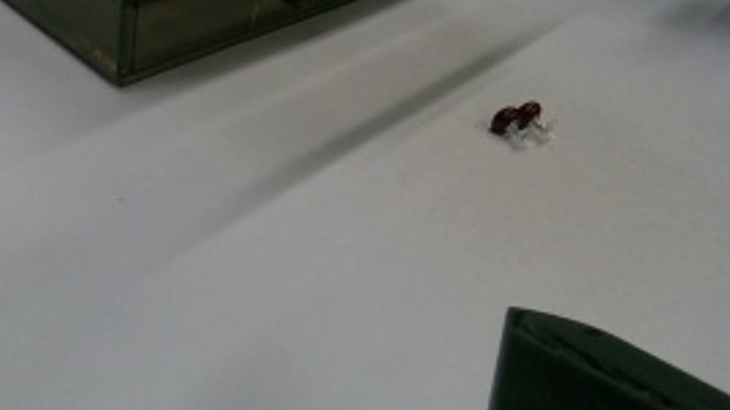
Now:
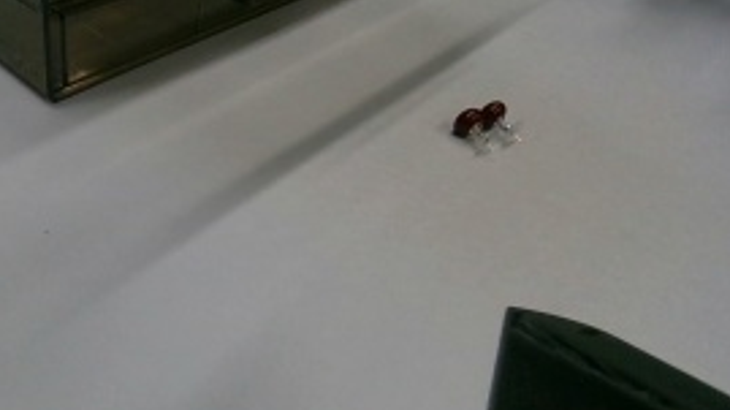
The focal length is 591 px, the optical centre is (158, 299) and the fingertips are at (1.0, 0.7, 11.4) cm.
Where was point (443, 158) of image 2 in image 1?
[480, 154]
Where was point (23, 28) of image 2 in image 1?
[98, 16]
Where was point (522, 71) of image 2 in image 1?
[554, 76]
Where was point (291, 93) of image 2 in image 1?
[339, 89]
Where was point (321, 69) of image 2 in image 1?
[366, 68]
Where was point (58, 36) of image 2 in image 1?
[131, 24]
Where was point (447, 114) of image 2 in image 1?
[486, 112]
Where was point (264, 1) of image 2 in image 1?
[313, 4]
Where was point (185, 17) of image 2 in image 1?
[242, 16]
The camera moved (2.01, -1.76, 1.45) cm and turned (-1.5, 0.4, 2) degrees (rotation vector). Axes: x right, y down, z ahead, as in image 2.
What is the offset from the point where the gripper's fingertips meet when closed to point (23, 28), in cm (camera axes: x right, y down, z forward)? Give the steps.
Same point in image 1: (98, 16)
Lens distortion: small
Without the rotation = (98, 16) rotated by (1.5, -0.4, -2) degrees = (83, -1)
Shift in x = 83 - 23 = 60 px
Pixels from centre = 83 - 158 = -75 px
Depth = (focal length * move right - pixels from centre * move ahead) / shift = (591 * 2.01 - (-75) * 1.45) / 60 = (1187.91 - (-108.75)) / 60 = 1296.66 / 60 = 21.6 cm
Right of the camera = (x - centre x) * depth / focal length = (23 - 158) * 21.6 / 591 = -4.9 cm
Down from the camera = (y - centre y) * depth / focal length = (28 - 299) * 21.6 / 591 = -9.9 cm
From the fingertips = (right, down, depth) - fingertips = (-4.9, -9.9, 21.6) - (1.0, 0.7, 11.4) = (-5.9, -10.6, 10.2) cm
Between the fingers? no
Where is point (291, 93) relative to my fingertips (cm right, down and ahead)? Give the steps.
Same point in image 1: (339, 89)
Lens distortion: small
Without the rotation = (339, 89) rotated by (1.5, -0.4, -2) degrees = (328, 66)
Shift in x = 328 - 291 = 37 px
Pixels from centre = 328 - 158 = 170 px
Depth = (focal length * move right - pixels from centre * move ahead) / shift = (591 * 2.01 - 170 * 1.45) / 37 = (1187.91 - 246.5) / 37 = 941.41 / 37 = 25.4 cm
Right of the camera = (x - centre x) * depth / focal length = (291 - 158) * 25.4 / 591 = 5.7 cm
Down from the camera = (y - centre y) * depth / focal length = (93 - 299) * 25.4 / 591 = -8.9 cm
From the fingertips = (right, down, depth) - fingertips = (5.7, -8.9, 25.4) - (1.0, 0.7, 11.4) = (4.7, -9.6, 14.0) cm
Between the fingers? no
